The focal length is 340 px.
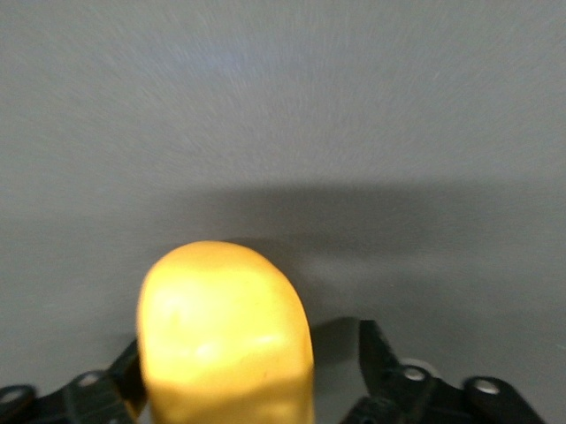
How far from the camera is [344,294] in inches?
5.61

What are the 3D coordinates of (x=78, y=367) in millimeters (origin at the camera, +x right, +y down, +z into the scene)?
(-89, 65, 146)

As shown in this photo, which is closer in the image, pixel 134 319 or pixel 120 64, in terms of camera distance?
pixel 120 64

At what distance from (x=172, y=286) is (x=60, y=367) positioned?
83 millimetres

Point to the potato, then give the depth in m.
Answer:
[225, 331], 0.106 m

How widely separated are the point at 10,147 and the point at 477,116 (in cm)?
17.5

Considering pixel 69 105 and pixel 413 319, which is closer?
pixel 69 105

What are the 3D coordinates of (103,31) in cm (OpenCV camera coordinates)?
(-6.3, -6.4, 11.9)

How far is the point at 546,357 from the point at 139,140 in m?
0.196

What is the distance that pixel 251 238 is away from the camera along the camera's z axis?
13.6 centimetres

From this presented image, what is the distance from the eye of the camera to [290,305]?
11.5 centimetres

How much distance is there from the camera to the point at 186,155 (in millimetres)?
129

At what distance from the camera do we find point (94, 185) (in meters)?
0.130

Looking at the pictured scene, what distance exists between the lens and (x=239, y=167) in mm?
130

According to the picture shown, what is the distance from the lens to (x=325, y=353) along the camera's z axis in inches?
5.85

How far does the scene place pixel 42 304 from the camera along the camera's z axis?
0.140 meters

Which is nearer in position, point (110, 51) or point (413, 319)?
point (110, 51)

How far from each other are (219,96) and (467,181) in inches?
3.95
